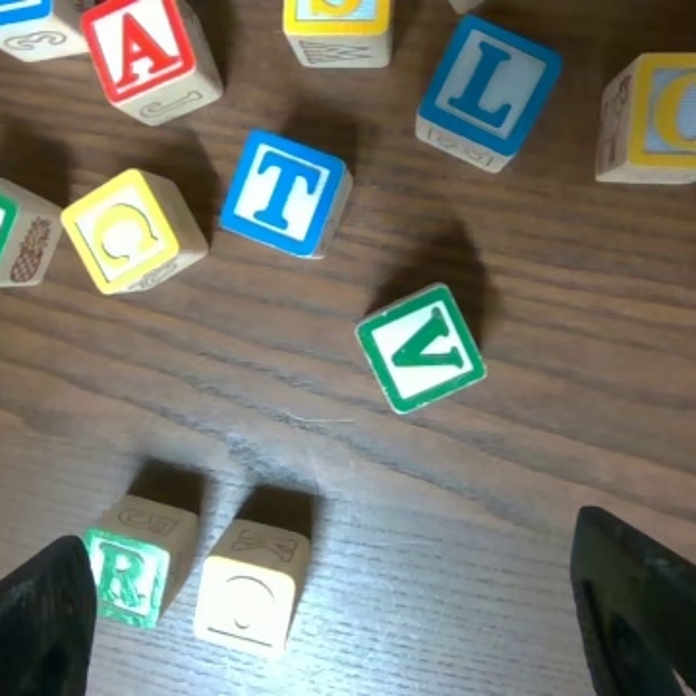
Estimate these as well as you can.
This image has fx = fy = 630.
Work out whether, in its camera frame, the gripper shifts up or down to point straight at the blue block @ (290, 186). up
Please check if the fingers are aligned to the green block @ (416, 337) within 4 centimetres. Yes
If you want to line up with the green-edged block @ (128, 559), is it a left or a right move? left
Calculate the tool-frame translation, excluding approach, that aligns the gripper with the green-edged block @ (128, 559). Left by 6.1 centimetres, then down by 7.8 centimetres
